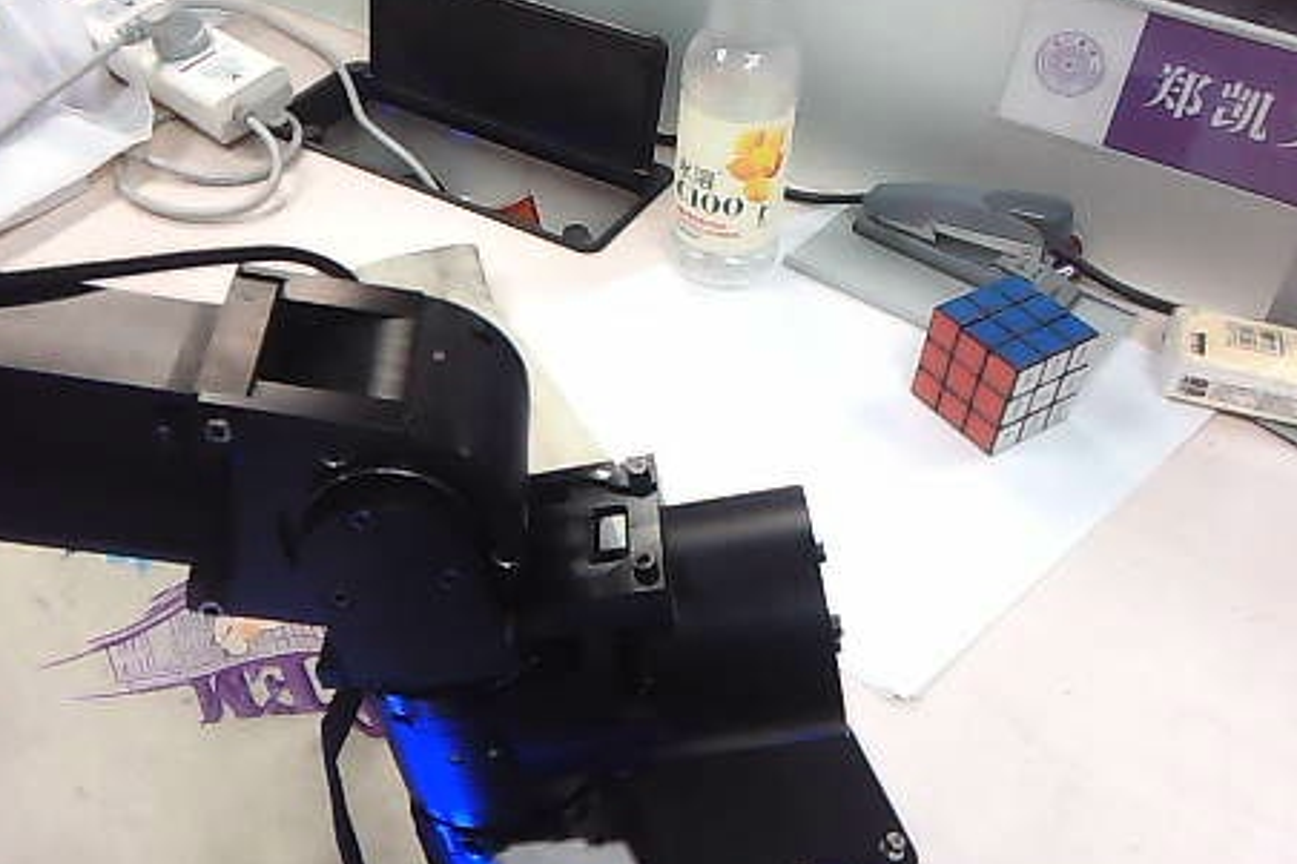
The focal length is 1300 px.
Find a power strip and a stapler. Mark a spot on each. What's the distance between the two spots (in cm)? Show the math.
Power strip: at (225, 87), depth: about 83.3 cm
Stapler: at (977, 236), depth: about 76.1 cm
Offset across the image: about 46.9 cm
Depth offset = 83.3 - 76.1 = 7.2 cm
Straight-line distance = sqrt(offset across the image^2 + depth offset^2) = sqrt(46.9^2 + 7.2^2) = 47.4 cm
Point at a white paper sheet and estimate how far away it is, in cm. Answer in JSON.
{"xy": [773, 383], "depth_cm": 69.8}
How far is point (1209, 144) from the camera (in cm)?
69.7
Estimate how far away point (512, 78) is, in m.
0.875
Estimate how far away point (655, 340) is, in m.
0.723
